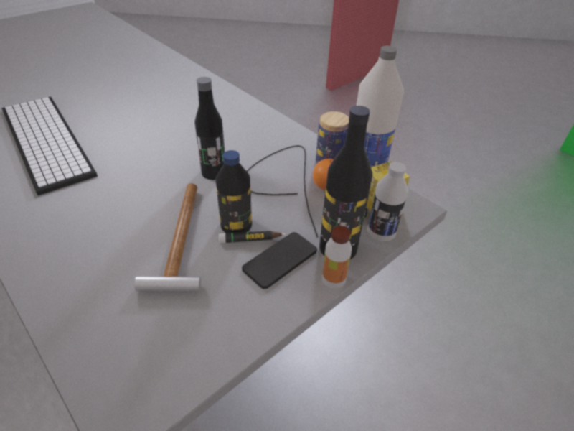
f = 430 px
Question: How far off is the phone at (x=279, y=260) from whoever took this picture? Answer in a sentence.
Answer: It's 804 mm away.

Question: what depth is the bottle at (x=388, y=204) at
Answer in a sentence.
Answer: The bottle at (x=388, y=204) sits about 794 mm away.

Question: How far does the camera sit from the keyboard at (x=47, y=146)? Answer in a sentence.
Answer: The keyboard at (x=47, y=146) sits about 1044 mm away.

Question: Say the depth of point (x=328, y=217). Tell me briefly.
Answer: 757 mm from the camera.

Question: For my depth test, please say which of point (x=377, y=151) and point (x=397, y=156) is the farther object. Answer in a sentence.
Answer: That's point (x=397, y=156).

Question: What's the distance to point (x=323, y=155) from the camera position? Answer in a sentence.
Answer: That's 1004 mm.

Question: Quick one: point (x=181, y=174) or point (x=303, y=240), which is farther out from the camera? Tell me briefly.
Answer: Point (x=181, y=174).

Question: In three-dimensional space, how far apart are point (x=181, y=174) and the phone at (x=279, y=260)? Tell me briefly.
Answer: Just about 358 mm.

